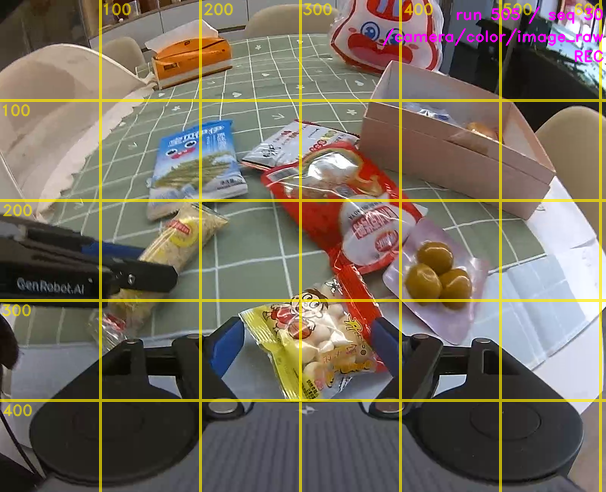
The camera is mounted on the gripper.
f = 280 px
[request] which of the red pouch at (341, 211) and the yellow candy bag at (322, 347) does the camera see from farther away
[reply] The red pouch, by depth.
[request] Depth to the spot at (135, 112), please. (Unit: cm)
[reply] The depth is 38.4 cm.
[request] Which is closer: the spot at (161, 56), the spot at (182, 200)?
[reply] It looks like the spot at (182, 200) is nearer.
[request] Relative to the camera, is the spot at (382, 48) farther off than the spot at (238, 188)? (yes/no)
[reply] yes
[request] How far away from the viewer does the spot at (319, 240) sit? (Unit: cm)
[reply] It's about 21.0 cm away.
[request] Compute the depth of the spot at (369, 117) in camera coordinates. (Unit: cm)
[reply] The depth is 23.1 cm.
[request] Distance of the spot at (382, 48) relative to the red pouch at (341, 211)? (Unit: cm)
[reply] roughly 41.8 cm
